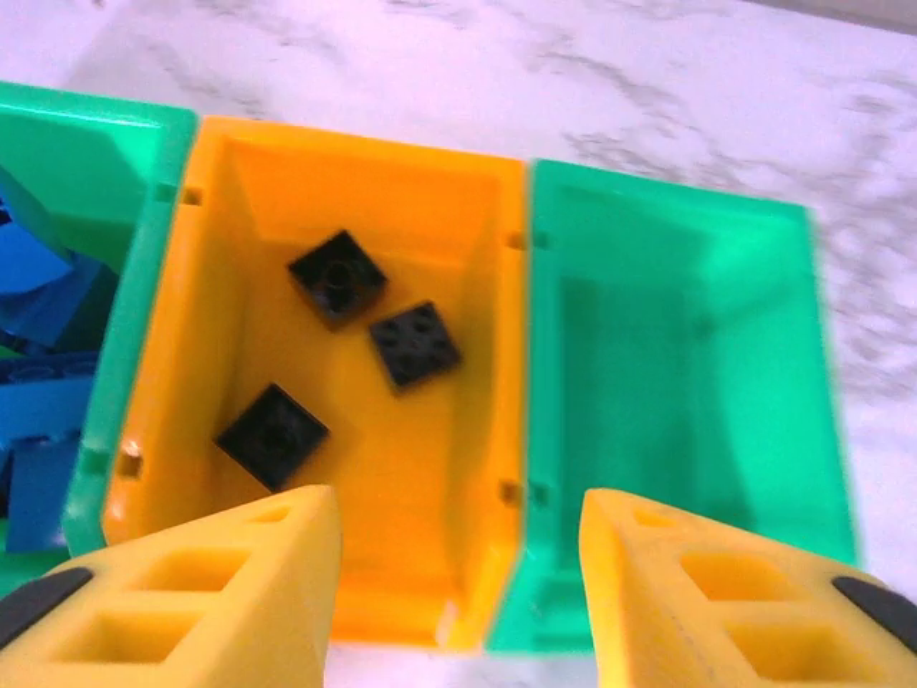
| measured fingertip distance to the orange bin at [473, 215] (centimeters) | 16.1 |
